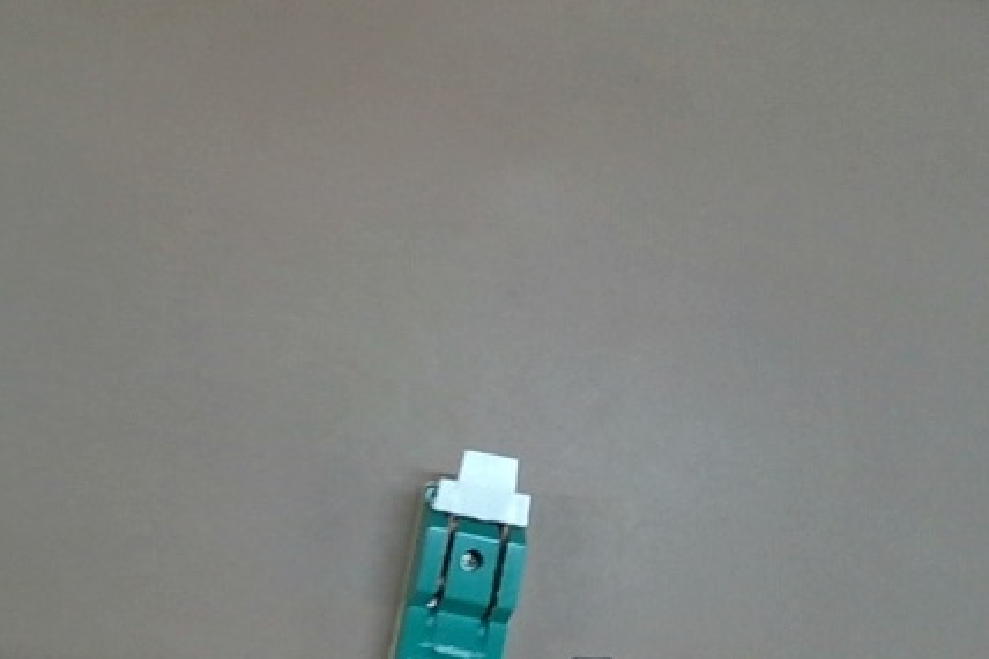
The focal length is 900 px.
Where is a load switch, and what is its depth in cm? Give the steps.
Pixel: (458, 646)
Edge pixels: (397, 612), (506, 633)
Apparent size = sqrt((506 - 397)^2 + (633 - 612)^2) = 111 px
Actual size ≈ 4.5 cm
Distance = focal length * actual size / apparent size = 900 * 4.5 / 111 = 36.5 cm
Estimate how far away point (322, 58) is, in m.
0.452
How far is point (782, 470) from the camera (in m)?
0.419
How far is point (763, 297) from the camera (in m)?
0.437
